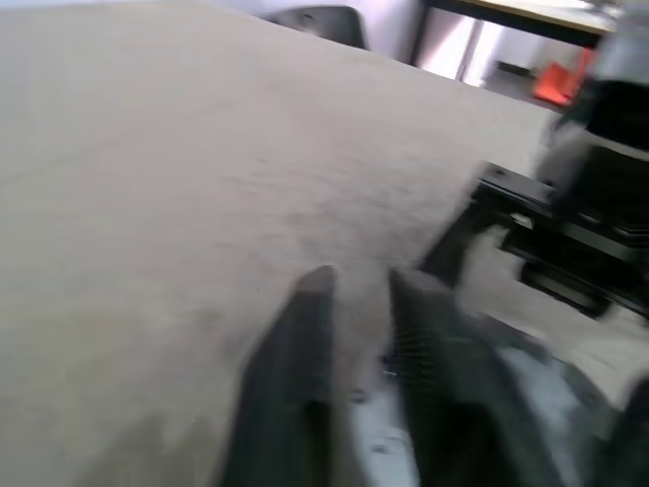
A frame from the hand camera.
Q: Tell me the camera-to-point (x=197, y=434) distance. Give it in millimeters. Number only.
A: 144
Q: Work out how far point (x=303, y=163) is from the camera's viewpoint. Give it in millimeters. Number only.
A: 307
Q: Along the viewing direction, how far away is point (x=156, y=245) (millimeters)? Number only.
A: 217
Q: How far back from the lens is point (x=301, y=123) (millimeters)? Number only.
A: 366
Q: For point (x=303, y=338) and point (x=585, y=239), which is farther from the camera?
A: point (x=585, y=239)
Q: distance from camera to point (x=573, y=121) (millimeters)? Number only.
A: 163
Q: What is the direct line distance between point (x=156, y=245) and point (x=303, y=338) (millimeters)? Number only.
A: 173
